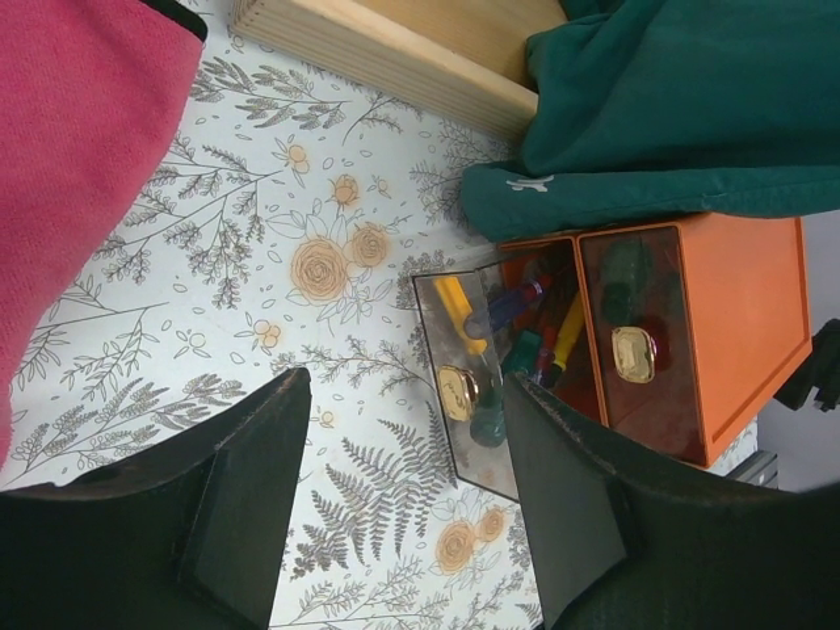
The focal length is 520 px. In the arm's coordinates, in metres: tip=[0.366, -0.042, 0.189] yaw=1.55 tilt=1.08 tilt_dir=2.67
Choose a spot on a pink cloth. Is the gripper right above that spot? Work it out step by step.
Pink cloth: pixel (97, 72)
Where the gripper would land: (214, 361)
Gap right in the picture ≈ -0.062 m
Gap up in the picture ≈ 0.136 m
Picture right, in the arm's axes = (cos(yaw), sin(yaw)) = (cos(1.55), sin(1.55)) = (0.021, 1.000)
Picture up, in the arm's axes = (-sin(yaw), cos(yaw)) = (-1.000, 0.021)
Move = gap right · picture right + gap up · picture up = -0.062 · (0.021, 1.000) + 0.136 · (-1.000, 0.021) = (-0.137, -0.059) m
Goal = tip + move = (0.366, -0.042) + (-0.137, -0.059) = (0.229, -0.101) m
Length of the move = √((-0.137)² + (-0.059)²) = 0.149 m
Lined up (within 0.02 m)? 0.149 ≥ 0.02, so no
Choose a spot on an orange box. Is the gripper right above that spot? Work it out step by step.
Orange box: pixel (722, 278)
Where the gripper would land: (214, 361)
Gap right in the picture ≈ 0.289 m
Gap up in the picture ≈ 0.053 m
Picture right, in the arm's axes = (cos(yaw), sin(yaw)) = (cos(1.55), sin(1.55)) = (0.021, 1.000)
Picture up, in the arm's axes = (-sin(yaw), cos(yaw)) = (-1.000, 0.021)
Move = gap right · picture right + gap up · picture up = 0.289 · (0.021, 1.000) + 0.053 · (-1.000, 0.021) = (-0.047, 0.290) m
Goal = tip + move = (0.366, -0.042) + (-0.047, 0.290) = (0.319, 0.248) m
Length of the move = √((-0.047)² + 0.290²) = 0.294 m
Lined up (within 0.02 m)? 0.294 ≥ 0.02, so no
